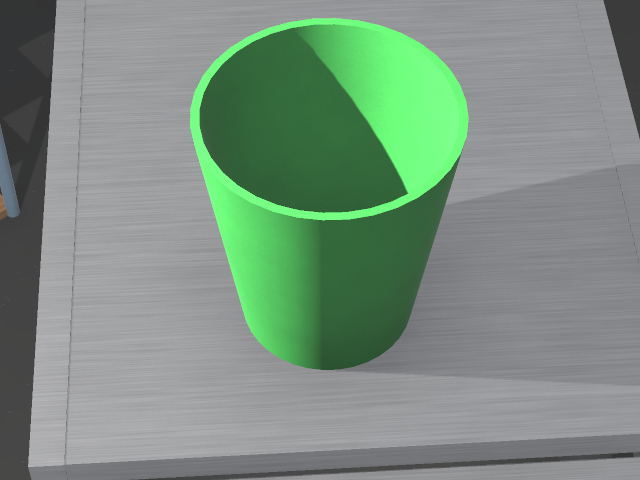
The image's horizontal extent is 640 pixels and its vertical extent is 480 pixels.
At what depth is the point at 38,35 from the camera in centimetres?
279.7

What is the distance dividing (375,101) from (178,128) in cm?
11.7

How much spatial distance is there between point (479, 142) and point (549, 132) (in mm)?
29

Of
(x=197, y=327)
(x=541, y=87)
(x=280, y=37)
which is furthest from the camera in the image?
(x=541, y=87)

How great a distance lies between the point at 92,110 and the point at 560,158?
0.192 metres

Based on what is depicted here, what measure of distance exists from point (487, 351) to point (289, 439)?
0.081 metres

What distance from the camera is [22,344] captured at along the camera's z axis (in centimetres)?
237.2

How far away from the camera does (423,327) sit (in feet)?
1.894

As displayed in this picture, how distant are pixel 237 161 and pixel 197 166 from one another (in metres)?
0.079

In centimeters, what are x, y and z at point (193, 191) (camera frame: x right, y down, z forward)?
(-5.0, -1.9, 61.9)

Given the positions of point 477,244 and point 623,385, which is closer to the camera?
point 623,385

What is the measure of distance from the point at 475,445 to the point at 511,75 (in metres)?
0.182

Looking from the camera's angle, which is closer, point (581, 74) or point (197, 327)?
point (197, 327)

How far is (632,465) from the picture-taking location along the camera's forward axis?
1.828ft

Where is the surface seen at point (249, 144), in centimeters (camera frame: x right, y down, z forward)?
(-2.5, -3.4, 55.3)

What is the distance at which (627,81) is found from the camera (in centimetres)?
272.7

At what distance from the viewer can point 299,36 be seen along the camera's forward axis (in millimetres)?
536

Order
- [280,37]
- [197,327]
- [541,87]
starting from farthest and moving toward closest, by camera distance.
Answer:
[541,87] → [197,327] → [280,37]

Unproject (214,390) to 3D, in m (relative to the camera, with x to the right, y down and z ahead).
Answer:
(-0.038, 0.054, 0.560)

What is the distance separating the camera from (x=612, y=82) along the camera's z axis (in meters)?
0.657

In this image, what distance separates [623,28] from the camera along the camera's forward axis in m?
2.812

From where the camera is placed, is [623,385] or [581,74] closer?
[623,385]

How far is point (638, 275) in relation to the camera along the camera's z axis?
59.3 centimetres
